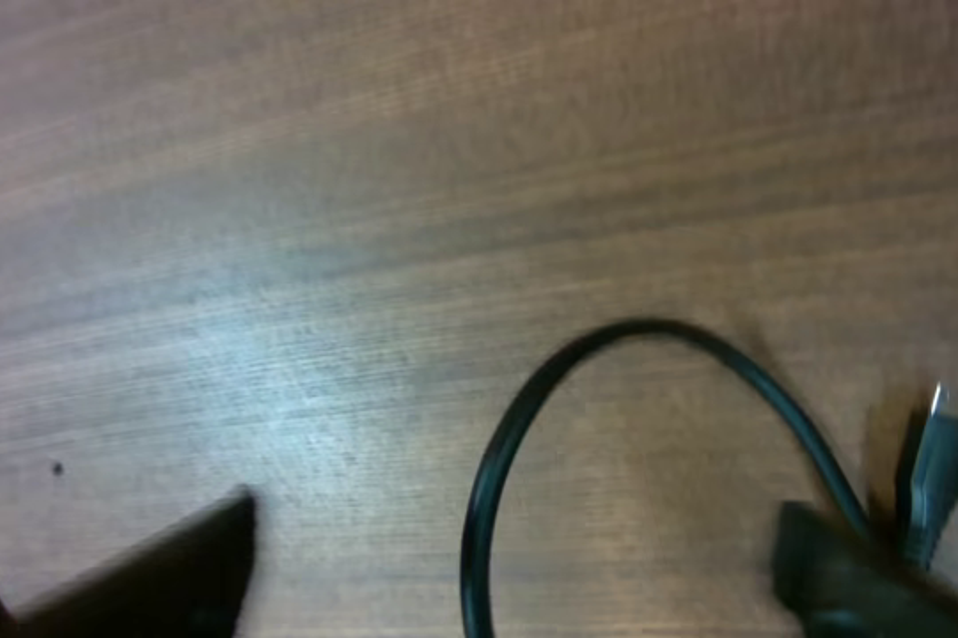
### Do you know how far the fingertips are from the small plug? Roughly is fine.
The small plug lies roughly 119 mm from the fingertips.

